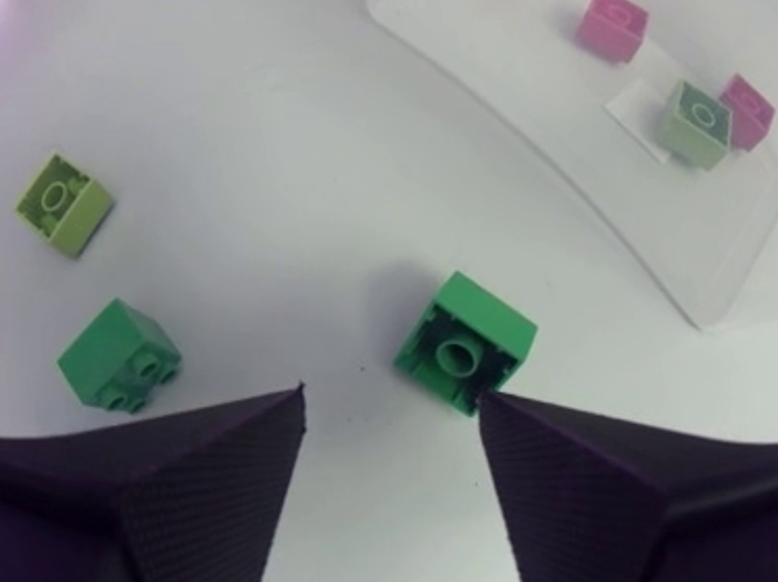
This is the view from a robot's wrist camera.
[request] A gripper sweeps horizontally across the image from the right edge to the left edge. Which does it pass first, the lime-green square duplo brick located at (67, 203) or the green brick located at (470, 341)? Answer in JSON.
[reply] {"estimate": "the green brick"}
[request] If the green brick located at (470, 341) tows the lime-green square duplo brick located at (67, 203) behind it, which way is the pair heading in the image, right or left? Answer in JSON.
[reply] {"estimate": "right"}
